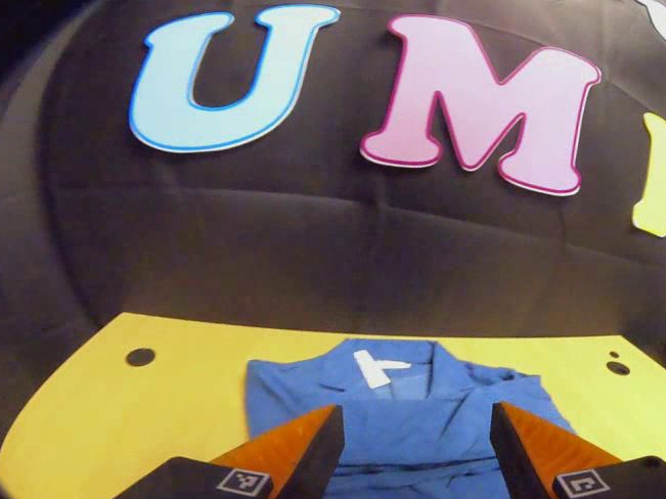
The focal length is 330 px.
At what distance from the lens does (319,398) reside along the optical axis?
34.0cm

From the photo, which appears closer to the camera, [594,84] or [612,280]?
[594,84]

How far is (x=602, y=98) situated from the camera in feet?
1.092

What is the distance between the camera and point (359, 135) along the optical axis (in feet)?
1.396

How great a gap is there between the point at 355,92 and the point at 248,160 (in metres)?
0.180

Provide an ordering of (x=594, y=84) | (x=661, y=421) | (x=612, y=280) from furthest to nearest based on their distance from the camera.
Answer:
(x=612, y=280) → (x=594, y=84) → (x=661, y=421)

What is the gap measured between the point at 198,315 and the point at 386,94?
0.520 meters

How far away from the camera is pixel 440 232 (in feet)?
1.560

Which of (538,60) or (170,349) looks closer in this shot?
(538,60)

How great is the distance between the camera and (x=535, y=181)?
1.359ft

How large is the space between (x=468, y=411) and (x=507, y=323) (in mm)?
276

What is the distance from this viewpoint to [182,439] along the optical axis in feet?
0.957

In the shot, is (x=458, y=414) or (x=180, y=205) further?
(x=180, y=205)

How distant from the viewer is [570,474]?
0.050 m

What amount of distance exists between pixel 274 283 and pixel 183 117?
341mm

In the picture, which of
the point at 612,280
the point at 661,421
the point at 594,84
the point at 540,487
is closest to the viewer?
the point at 540,487

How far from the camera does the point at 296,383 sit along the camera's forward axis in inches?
14.17

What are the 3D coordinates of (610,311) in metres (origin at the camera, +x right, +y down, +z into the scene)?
(0.558, 0.126, 0.477)

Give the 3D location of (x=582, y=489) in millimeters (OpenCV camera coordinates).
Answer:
(59, 69, 42)

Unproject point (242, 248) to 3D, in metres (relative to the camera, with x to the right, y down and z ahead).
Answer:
(-0.145, -0.004, 0.510)

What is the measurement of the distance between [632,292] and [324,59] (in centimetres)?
74.0

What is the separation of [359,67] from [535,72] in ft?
0.824

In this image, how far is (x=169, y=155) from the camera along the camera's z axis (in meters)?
0.456
